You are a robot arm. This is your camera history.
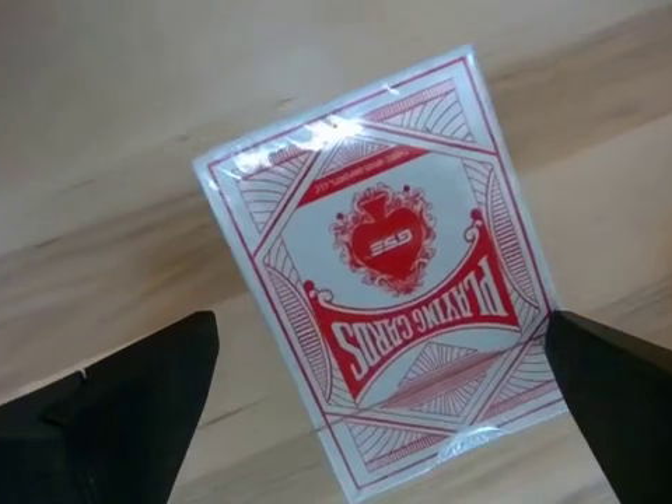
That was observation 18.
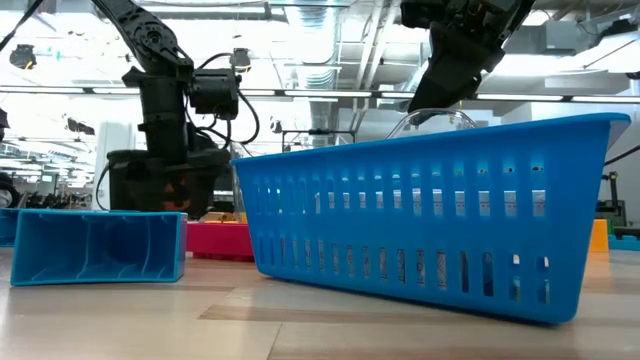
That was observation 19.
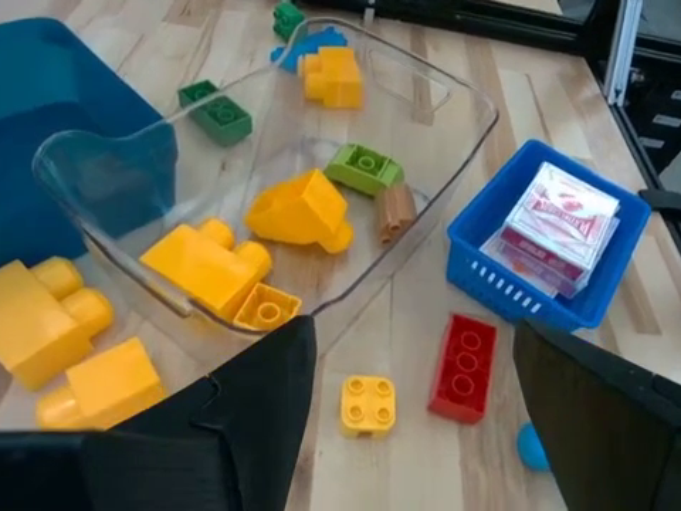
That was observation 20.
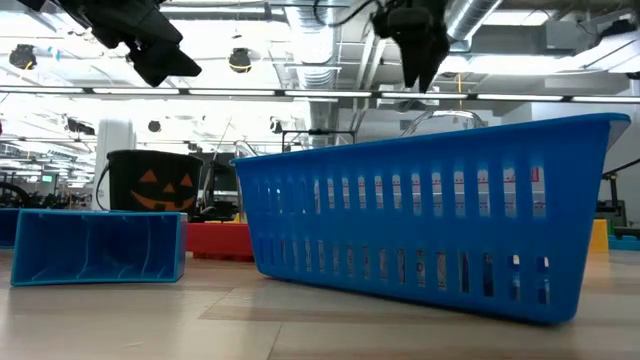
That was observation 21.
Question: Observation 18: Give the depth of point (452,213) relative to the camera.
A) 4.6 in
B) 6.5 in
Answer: A

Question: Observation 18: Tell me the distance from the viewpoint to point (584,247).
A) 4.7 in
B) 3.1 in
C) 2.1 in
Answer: A

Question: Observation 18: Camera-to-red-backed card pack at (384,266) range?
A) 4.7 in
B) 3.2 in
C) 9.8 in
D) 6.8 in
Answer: A

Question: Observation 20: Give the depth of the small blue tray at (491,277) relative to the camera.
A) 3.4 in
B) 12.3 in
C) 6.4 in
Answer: B

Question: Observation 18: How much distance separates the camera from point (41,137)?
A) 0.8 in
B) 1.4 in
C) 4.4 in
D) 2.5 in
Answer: C

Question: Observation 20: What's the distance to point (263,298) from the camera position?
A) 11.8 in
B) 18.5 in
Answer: A

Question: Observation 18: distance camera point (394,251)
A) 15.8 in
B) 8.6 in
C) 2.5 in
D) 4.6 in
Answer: D

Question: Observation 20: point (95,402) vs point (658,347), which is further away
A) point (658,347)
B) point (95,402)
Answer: A

